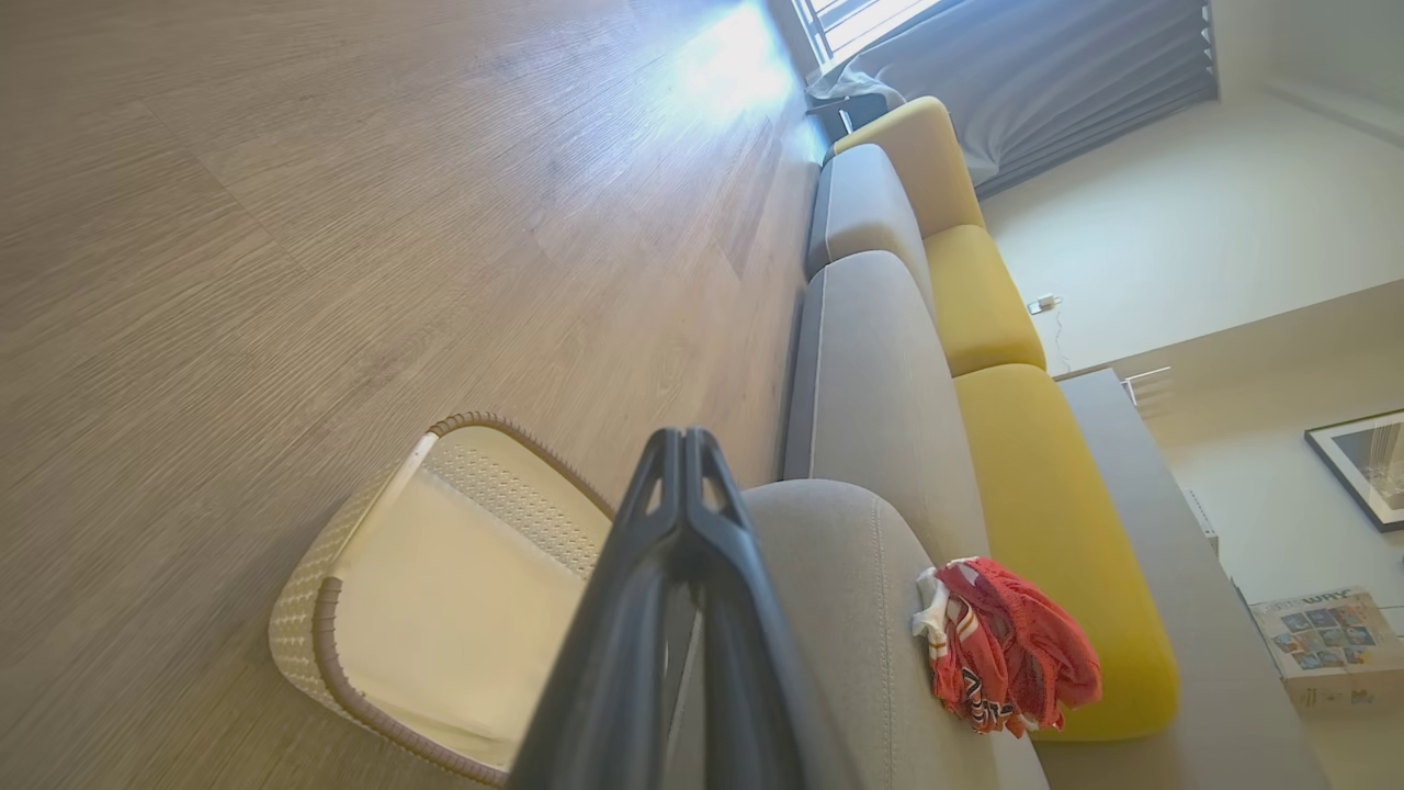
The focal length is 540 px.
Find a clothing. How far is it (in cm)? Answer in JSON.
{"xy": [1011, 654], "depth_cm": 54.1}
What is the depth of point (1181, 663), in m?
1.163
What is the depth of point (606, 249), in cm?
91.8
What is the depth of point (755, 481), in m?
1.087
